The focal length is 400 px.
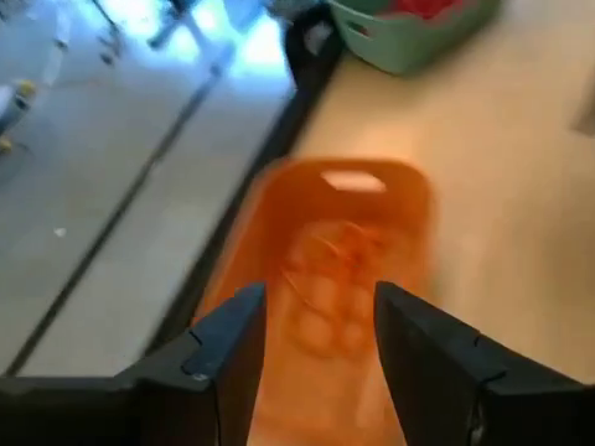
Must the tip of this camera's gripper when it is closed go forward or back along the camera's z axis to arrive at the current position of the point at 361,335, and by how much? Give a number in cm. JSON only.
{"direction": "forward", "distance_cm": 10.6}

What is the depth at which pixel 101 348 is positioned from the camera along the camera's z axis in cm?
131.5

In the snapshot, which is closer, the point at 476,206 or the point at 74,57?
the point at 476,206

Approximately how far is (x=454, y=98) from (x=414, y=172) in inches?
5.21

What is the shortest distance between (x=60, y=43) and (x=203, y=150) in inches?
79.06

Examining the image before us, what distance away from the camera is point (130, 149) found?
6.153 ft

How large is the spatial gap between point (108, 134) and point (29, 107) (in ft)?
2.95

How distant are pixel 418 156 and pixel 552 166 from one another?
0.08 m

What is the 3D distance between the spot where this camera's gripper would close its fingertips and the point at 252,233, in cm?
12.3

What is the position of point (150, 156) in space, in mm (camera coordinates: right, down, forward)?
(-662, -298, 1790)

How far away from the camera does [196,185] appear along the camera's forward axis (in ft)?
5.28

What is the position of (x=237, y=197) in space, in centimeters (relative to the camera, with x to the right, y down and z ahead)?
(-4.5, -1.9, 29.6)

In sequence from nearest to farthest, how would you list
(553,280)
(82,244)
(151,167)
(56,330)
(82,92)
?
(553,280) < (56,330) < (82,244) < (151,167) < (82,92)

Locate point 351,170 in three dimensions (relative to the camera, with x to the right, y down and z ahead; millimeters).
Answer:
(31, -30, 233)

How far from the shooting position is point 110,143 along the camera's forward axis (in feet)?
6.40

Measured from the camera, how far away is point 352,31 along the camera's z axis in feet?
1.13

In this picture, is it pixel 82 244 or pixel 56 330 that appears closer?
pixel 56 330

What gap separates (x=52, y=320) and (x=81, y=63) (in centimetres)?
185.4

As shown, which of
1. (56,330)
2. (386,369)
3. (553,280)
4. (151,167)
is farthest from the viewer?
(151,167)

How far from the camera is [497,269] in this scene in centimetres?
22.9

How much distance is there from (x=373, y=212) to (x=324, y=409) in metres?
0.12

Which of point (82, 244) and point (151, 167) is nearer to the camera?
point (82, 244)

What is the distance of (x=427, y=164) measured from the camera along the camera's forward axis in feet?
0.93

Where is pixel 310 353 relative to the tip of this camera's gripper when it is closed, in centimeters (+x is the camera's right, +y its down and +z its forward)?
(0.0, 5.1, 10.8)

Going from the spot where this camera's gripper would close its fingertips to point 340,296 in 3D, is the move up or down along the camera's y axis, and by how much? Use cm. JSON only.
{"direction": "down", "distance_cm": 2.3}

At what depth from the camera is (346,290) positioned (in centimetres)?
23.7

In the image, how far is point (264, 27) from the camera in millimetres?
2102
